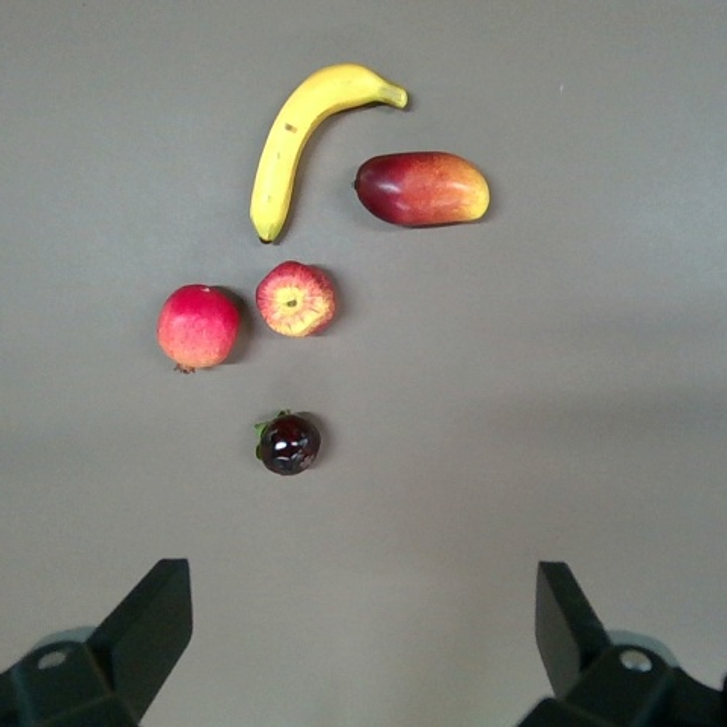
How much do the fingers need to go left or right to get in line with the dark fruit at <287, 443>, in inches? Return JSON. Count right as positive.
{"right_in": -3.9}
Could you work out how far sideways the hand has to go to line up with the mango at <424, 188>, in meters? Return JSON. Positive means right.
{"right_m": 0.031}
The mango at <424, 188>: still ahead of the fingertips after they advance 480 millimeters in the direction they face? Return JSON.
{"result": false}
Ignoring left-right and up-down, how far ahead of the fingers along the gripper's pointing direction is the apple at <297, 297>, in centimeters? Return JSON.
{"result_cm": 37.5}
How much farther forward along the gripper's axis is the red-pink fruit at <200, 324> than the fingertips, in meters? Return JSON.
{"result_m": 0.378}
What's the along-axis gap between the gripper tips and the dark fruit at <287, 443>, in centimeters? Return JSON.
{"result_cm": 40.1}
